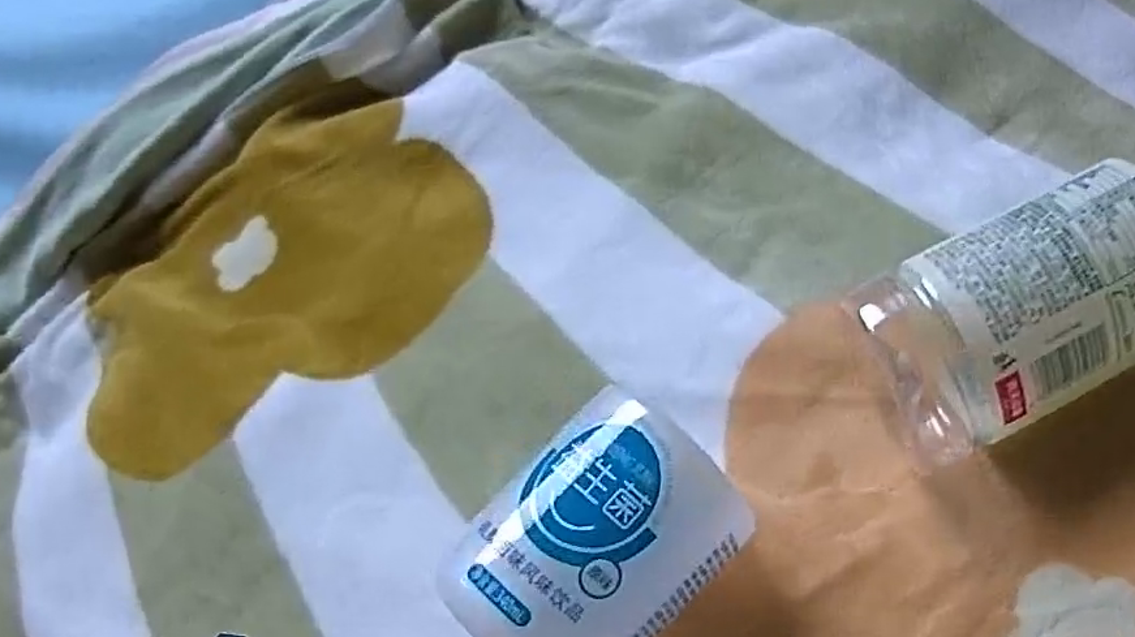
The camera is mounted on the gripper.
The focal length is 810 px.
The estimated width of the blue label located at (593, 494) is 1.4 inches.
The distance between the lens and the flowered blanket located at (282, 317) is 14.1 inches.
